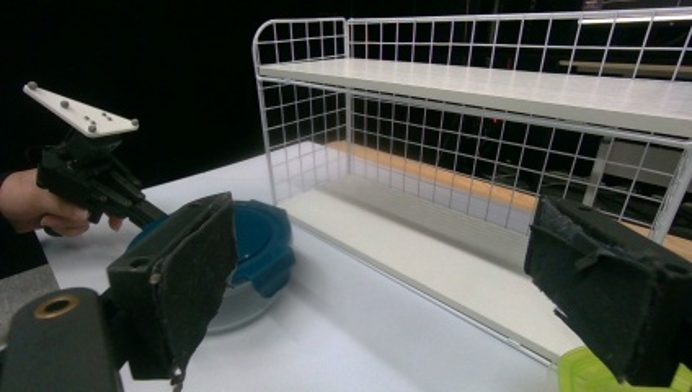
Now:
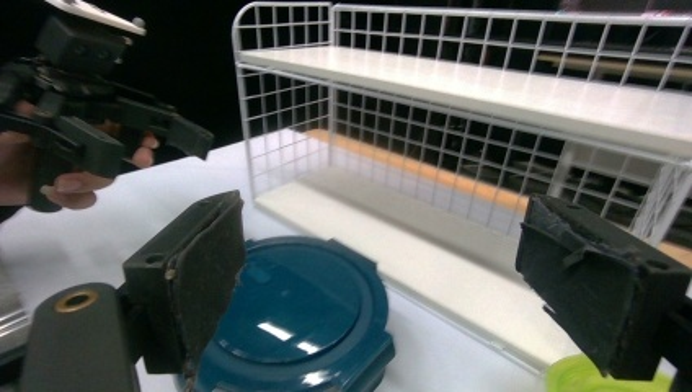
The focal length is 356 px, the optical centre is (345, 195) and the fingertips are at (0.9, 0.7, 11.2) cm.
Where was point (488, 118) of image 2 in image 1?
[503, 113]
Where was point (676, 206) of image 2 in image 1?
[678, 196]
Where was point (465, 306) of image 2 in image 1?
[483, 304]
